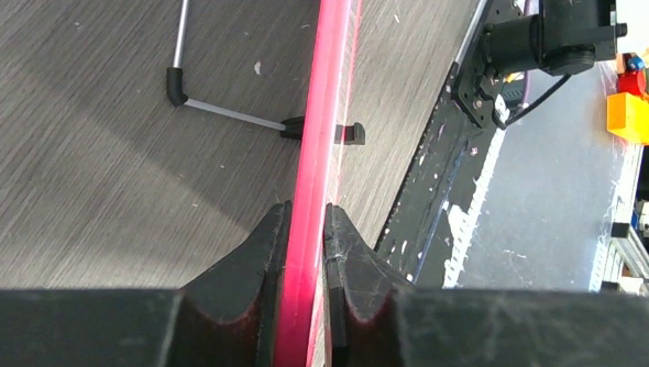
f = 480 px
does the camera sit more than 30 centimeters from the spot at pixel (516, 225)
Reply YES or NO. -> YES
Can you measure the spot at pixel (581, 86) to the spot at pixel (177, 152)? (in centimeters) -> 71.0
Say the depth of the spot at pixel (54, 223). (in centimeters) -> 27.1
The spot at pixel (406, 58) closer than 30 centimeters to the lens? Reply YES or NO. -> NO
